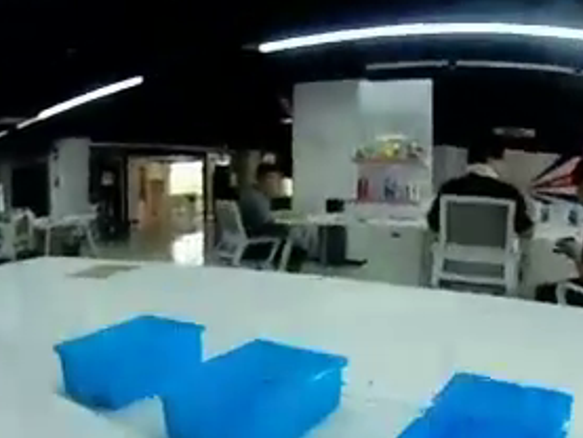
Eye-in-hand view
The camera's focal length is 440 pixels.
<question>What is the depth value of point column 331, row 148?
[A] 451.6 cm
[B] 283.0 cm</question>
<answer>A</answer>
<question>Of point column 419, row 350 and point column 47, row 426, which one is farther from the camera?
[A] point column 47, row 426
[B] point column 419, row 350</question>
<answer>B</answer>
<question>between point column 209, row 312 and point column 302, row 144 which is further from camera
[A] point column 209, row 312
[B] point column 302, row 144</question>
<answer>B</answer>
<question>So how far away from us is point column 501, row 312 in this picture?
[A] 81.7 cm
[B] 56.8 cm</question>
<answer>A</answer>
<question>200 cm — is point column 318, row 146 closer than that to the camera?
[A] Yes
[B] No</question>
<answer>B</answer>
